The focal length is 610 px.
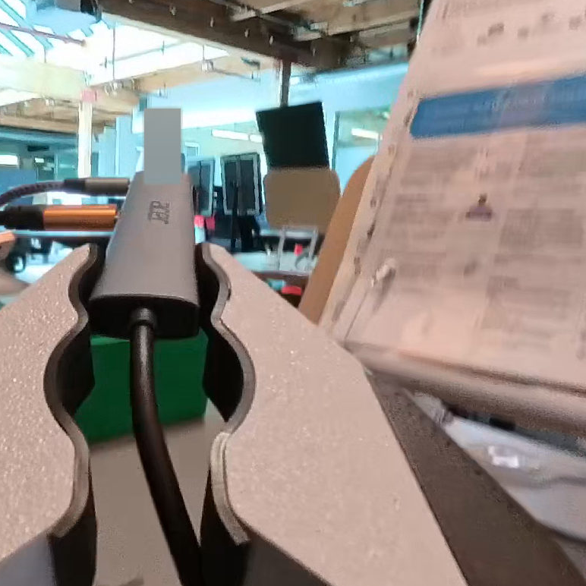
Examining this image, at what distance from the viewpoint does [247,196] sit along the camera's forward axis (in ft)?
10.511

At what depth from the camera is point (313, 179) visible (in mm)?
2249

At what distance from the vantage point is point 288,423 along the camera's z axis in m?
0.086

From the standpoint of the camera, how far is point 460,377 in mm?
500

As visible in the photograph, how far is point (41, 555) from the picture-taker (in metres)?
0.063

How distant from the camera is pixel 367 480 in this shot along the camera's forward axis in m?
0.080

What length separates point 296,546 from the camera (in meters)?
0.070

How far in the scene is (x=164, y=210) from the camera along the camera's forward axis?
14.9 centimetres

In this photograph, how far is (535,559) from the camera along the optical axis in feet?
0.246
